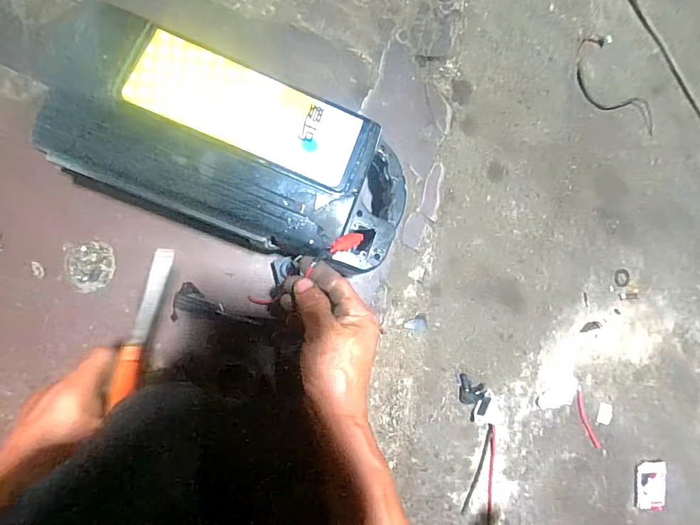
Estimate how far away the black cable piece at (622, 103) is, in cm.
66.5
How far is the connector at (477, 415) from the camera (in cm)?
54.3
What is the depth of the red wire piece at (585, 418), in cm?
62.8
